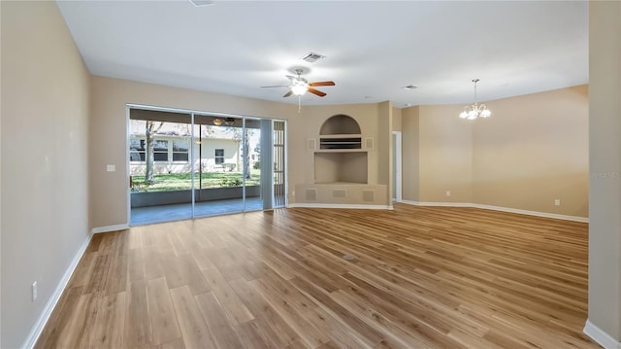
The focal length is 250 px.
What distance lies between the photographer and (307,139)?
7.30 m

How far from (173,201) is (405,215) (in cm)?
696

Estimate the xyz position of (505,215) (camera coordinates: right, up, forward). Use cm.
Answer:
(479, -100, 611)

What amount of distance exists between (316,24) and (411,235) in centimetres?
366

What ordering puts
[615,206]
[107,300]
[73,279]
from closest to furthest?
[615,206] < [107,300] < [73,279]

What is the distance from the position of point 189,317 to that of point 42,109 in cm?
219

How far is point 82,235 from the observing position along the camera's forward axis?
3.76m

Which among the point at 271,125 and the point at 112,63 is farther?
the point at 271,125

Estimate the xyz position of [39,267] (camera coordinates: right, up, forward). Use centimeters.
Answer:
(-221, -76, 202)

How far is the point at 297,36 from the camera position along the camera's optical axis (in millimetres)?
3287

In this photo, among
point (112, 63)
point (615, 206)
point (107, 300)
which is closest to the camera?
point (615, 206)

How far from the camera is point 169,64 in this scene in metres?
4.20

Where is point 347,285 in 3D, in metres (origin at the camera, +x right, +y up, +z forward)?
(0.39, -1.16, 2.60)

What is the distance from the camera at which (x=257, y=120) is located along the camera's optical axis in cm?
702

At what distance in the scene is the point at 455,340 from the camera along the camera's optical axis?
5.83ft

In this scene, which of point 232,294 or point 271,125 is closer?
point 232,294

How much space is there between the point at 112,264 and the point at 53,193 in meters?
1.20

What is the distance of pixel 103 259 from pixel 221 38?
133 inches

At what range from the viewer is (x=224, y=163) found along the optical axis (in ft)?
29.5

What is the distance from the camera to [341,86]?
5.42 m

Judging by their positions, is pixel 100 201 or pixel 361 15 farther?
pixel 100 201

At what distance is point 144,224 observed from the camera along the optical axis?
5.19 metres

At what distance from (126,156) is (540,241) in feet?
25.2
